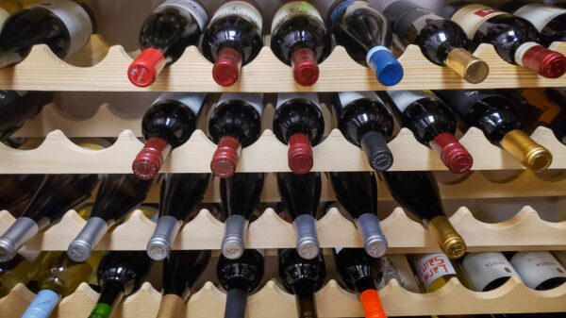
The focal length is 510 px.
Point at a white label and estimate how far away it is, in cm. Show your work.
Location: (486, 268)
Edge pixels: (464, 270), (512, 267)
Span in pixels = √((512 − 464)² + (270 − 267)²) = 48 px
True span ≈ 6.9 cm
Distance = focal length × true span / span in pixels = 510 × 6.9 / 48 = 73.3 cm
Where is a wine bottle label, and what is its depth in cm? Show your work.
Location: (474, 17)
Edge pixels: (457, 23), (507, 13)
Span in pixels = √((507 − 457)² + (23 − 13)²) = 51 px
True span ≈ 6.9 cm
Distance = focal length × true span / span in pixels = 510 × 6.9 / 51 = 69.0 cm
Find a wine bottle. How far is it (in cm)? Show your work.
Location: (498, 124)
Edge pixels: (435, 91), (549, 164)
Span in pixels = √((549 − 435)² + (164 − 91)²) = 135 px
True span ≈ 17.4 cm
Distance = focal length × true span / span in pixels = 510 × 17.4 / 135 = 65.7 cm
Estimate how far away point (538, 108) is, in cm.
72.7
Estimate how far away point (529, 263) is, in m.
0.747
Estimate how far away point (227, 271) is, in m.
0.716
